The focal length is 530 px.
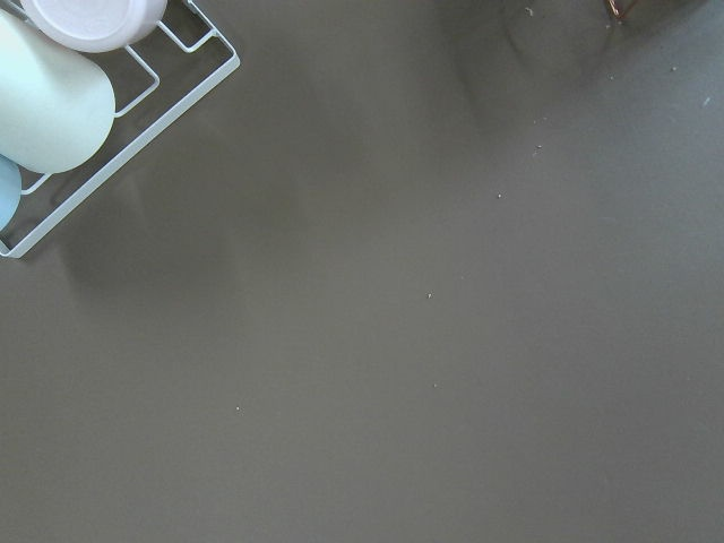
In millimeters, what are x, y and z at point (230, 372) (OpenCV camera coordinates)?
(-97, 72, 387)

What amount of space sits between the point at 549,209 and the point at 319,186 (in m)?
0.17

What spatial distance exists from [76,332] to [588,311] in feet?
1.24

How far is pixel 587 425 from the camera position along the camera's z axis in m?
0.38

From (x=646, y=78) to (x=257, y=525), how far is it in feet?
1.45

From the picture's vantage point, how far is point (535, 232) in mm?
391

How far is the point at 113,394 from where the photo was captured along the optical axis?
38.6 centimetres

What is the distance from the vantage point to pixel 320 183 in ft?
1.29

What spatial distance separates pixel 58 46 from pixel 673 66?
1.372ft

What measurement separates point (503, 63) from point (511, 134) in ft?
0.18

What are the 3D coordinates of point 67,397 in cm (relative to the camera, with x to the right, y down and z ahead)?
(-21.7, 9.1, 38.6)

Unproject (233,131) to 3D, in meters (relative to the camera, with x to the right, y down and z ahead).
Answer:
(-0.098, -0.108, 0.398)

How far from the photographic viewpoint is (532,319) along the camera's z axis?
387mm

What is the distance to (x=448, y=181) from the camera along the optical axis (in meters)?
0.39

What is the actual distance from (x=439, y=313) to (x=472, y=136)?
0.14 meters

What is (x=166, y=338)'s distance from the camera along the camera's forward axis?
388 mm

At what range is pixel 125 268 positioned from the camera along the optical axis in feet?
1.29

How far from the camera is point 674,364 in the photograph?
0.38 metres
